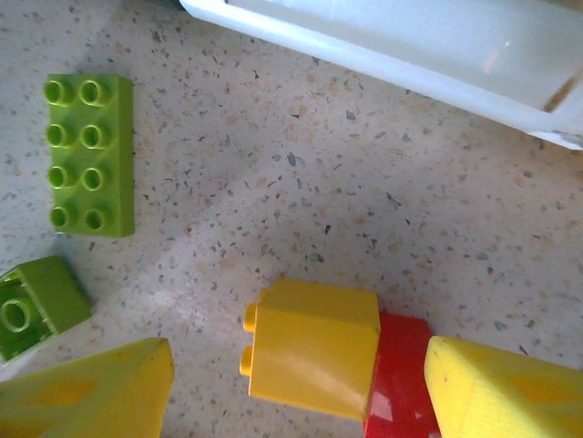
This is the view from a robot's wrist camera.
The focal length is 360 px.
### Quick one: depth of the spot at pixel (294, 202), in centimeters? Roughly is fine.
14 centimeters

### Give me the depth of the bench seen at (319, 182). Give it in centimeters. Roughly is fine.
13 centimeters

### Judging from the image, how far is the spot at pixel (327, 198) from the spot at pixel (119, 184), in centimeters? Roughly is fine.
8 centimeters

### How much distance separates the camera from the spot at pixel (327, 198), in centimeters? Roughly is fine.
13 centimeters

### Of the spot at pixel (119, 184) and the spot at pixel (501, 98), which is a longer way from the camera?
The spot at pixel (119, 184)

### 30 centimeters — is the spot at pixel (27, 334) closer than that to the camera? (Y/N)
Y

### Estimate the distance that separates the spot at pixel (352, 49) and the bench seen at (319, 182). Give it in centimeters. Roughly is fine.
5 centimeters

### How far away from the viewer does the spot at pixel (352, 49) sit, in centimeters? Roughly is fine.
9 centimeters

